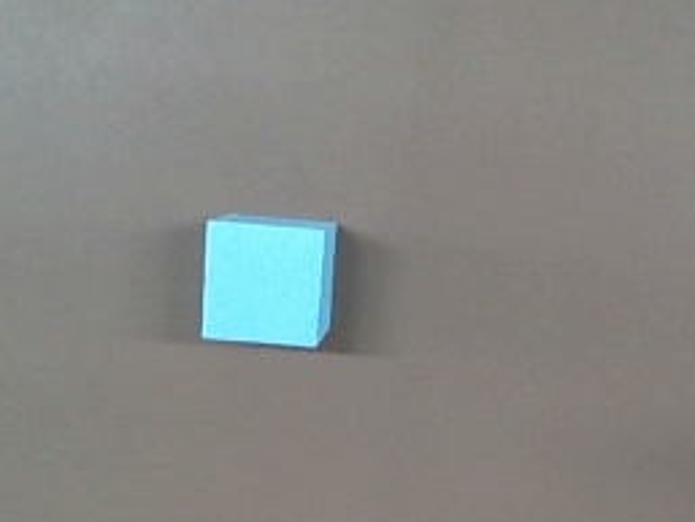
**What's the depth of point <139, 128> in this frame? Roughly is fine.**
About 591 millimeters.

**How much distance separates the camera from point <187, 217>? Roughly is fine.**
About 594 millimeters.

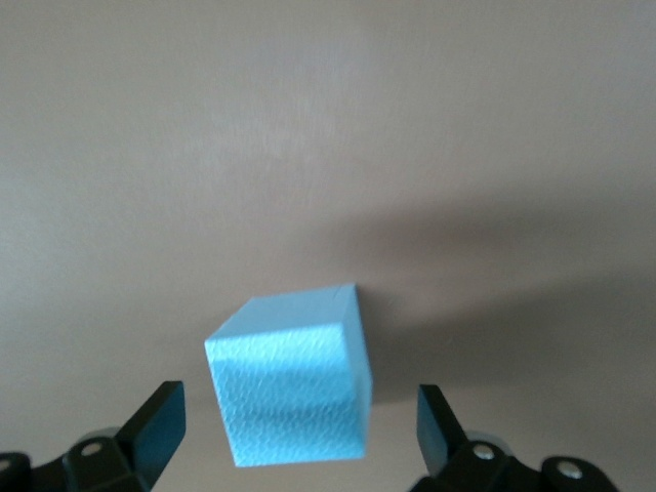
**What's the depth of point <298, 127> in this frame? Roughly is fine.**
About 200 millimeters.

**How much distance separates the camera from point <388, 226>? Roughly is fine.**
About 202 millimeters.

